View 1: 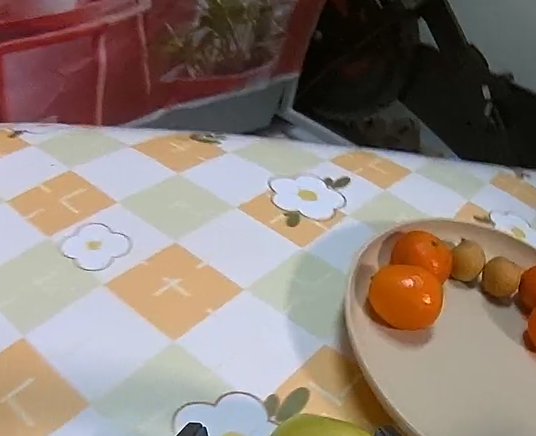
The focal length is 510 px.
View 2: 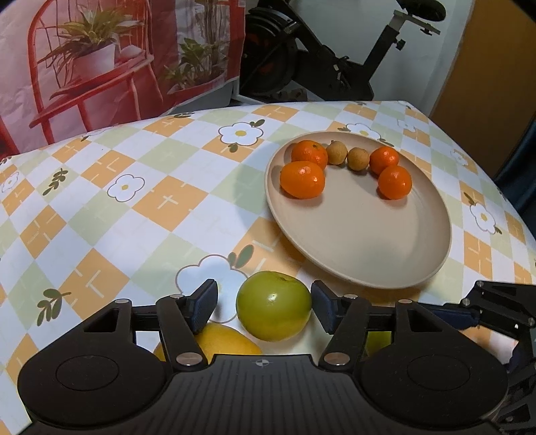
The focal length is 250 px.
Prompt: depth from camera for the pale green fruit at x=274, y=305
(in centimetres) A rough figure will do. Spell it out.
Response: Thirteen centimetres.

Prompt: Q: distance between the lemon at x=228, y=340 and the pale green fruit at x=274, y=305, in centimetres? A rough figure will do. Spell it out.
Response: Three centimetres.

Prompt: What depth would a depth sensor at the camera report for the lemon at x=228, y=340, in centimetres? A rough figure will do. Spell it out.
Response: Eleven centimetres.

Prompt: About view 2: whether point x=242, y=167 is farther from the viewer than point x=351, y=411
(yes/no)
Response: Yes.

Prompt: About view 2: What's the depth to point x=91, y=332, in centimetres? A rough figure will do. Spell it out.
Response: Seven centimetres.

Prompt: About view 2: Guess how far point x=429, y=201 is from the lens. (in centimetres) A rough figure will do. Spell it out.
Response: Twenty-three centimetres.

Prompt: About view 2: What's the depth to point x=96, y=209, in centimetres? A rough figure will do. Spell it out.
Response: Twenty-two centimetres.

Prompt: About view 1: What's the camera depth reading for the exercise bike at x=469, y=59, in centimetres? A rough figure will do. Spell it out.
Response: Ninety-three centimetres.

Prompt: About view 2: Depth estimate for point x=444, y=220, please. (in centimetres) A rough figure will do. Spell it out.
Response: Twenty-one centimetres.

